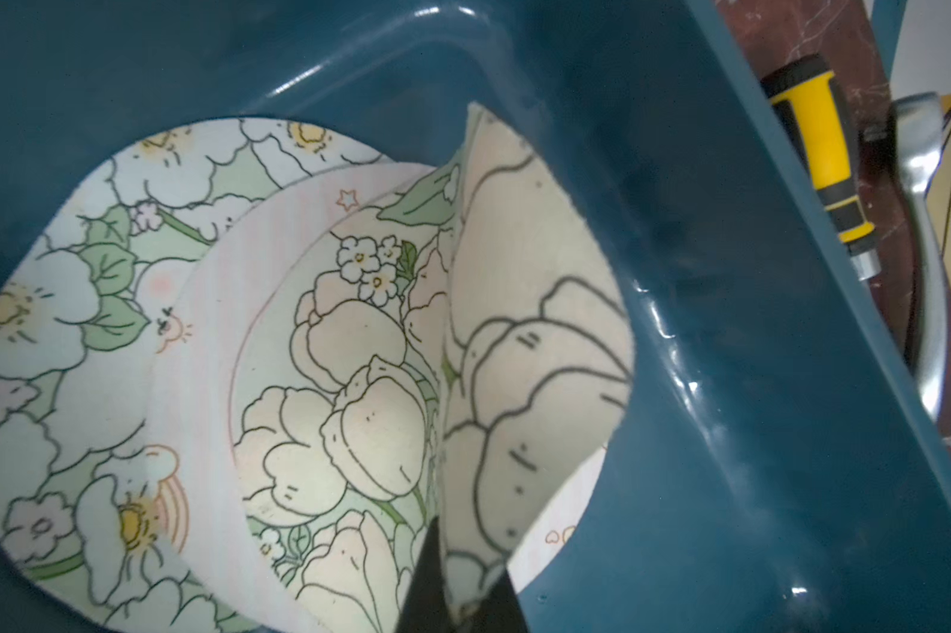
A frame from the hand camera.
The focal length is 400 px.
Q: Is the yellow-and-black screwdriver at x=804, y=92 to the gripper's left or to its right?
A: Right
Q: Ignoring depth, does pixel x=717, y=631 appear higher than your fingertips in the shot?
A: No
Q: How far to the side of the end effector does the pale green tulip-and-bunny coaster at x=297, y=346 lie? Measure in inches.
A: 2.4 inches left
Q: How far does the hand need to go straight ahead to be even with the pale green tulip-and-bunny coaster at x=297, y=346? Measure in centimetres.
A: 6.5 centimetres
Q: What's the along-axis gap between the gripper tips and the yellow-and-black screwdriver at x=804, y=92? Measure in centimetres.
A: 12.3 centimetres
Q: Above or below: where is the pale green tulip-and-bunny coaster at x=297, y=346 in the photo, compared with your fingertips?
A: Above
